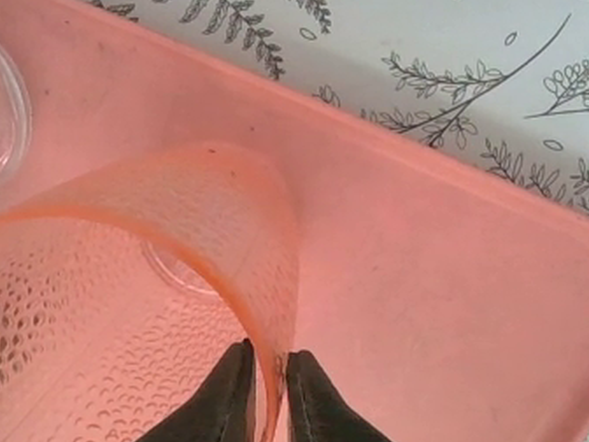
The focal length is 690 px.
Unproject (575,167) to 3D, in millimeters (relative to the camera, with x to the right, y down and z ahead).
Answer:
(84, -16, 210)

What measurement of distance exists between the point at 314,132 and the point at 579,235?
86 mm

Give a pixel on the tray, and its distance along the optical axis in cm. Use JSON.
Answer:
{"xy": [468, 267], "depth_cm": 21.9}

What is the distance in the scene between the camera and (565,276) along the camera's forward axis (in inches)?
8.48

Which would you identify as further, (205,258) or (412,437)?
(412,437)

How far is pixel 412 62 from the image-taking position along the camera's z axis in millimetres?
207

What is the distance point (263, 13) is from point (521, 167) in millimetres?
90

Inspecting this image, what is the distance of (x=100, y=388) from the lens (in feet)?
0.569

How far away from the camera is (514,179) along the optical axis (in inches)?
8.37

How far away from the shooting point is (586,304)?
21.7 cm

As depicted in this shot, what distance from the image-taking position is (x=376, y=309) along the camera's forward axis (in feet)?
0.749

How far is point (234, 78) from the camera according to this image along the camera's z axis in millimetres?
212

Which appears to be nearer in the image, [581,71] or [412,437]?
[581,71]

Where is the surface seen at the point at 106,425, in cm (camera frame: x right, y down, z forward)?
(-4.7, 5.1, 16.6)

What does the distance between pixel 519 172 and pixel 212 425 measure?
0.484ft

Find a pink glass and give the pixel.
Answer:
[65,328]

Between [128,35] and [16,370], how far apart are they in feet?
0.351

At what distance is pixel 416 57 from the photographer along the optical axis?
20.6 centimetres

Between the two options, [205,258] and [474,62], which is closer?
[205,258]
